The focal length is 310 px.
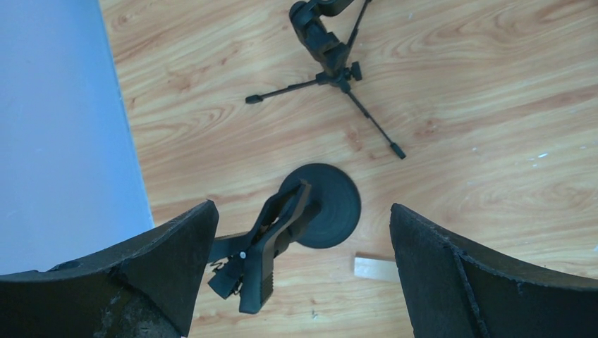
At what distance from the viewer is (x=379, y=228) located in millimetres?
383

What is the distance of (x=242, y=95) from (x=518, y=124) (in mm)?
339

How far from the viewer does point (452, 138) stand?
0.358m

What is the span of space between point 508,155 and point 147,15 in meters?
0.522

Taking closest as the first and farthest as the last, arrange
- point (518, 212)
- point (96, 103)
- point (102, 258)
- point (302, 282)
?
1. point (102, 258)
2. point (518, 212)
3. point (302, 282)
4. point (96, 103)

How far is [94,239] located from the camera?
397 mm

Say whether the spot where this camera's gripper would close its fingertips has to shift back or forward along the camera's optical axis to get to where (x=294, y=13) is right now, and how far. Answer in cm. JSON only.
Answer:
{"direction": "forward", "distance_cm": 5.0}

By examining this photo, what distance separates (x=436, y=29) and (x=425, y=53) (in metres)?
0.029

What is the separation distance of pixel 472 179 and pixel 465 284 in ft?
1.036

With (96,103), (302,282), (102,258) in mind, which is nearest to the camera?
(102,258)

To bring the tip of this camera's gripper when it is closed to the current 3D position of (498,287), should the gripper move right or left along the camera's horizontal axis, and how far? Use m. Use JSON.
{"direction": "right", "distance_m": 0.044}

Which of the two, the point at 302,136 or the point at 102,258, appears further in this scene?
the point at 302,136

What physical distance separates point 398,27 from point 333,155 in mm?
173

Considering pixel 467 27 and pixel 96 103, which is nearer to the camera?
pixel 467 27

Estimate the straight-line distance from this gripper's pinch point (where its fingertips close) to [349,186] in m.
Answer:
0.237

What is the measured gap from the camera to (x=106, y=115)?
1.505ft

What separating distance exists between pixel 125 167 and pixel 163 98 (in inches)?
4.79

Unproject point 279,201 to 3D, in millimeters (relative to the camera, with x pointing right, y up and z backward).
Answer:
(-14, -17, -174)

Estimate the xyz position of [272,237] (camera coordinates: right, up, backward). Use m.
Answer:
(-0.018, -0.036, -0.169)

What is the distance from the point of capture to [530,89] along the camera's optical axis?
13.21 inches

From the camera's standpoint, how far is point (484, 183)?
13.85 inches

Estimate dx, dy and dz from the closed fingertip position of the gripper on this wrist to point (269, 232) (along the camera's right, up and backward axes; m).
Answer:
(-0.018, -0.016, -0.019)

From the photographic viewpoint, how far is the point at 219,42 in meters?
0.422

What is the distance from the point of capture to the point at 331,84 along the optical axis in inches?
14.08

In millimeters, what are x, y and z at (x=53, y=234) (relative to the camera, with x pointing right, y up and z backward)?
(-296, -74, -356)

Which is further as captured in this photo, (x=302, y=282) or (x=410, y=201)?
(x=302, y=282)

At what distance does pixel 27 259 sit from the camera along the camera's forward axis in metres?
0.327
